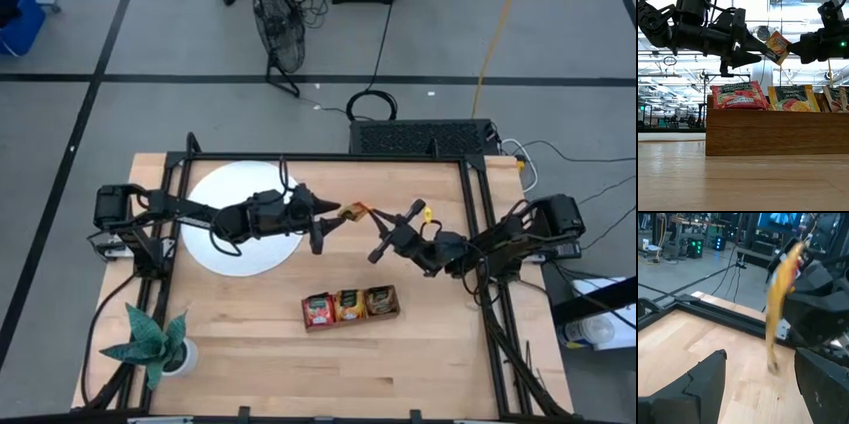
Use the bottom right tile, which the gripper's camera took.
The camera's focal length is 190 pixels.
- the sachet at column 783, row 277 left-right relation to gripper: Right
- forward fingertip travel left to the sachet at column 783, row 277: 1.8 inches
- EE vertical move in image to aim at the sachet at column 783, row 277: Up
